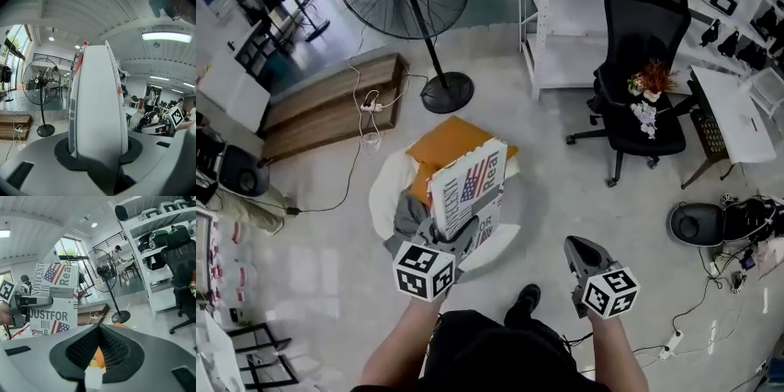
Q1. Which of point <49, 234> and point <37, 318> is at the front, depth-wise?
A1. Point <37, 318>, I think.

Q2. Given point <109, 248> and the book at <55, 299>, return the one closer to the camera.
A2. The book at <55, 299> is in front.

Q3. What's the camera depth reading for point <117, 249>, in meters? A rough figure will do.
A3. Approximately 2.8m.

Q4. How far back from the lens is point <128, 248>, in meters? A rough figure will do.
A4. The depth is 6.1m.

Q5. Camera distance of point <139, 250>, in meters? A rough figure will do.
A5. About 1.6m.

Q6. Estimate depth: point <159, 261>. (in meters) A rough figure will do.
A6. Maybe 1.4m.

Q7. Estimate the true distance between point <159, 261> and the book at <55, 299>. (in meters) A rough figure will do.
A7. About 2.1m.

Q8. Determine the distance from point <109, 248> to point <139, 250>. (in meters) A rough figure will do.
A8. It's about 6.2m.

